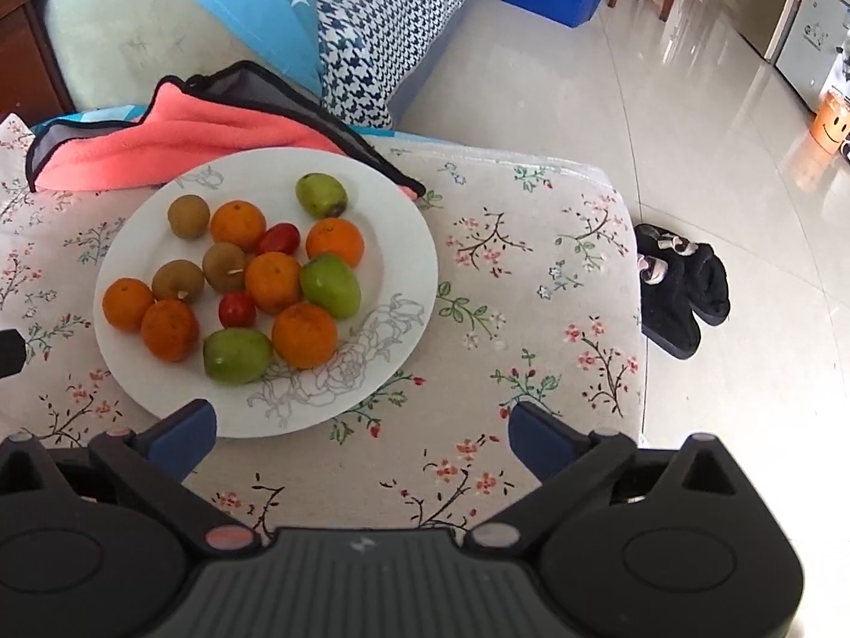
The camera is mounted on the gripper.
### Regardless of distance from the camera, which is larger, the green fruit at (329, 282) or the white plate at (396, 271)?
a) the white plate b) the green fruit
a)

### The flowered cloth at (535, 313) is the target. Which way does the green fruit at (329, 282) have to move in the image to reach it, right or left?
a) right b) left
a)

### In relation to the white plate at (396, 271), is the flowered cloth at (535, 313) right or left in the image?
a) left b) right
b)

